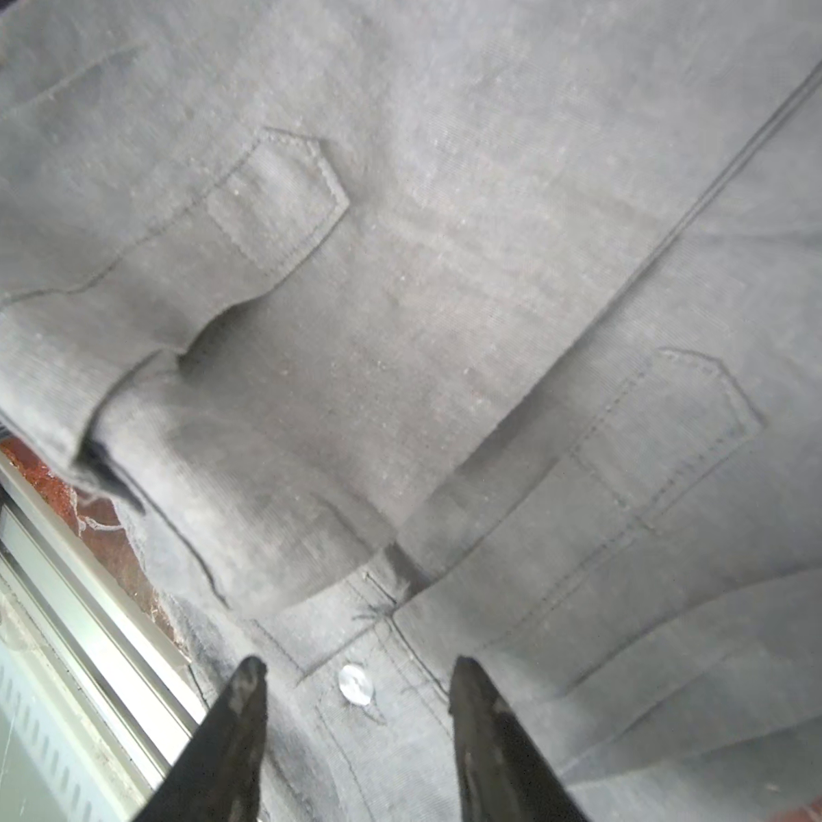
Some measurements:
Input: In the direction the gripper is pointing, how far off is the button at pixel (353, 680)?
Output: About 0.03 m.
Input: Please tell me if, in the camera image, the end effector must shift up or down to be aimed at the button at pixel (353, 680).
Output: Down.
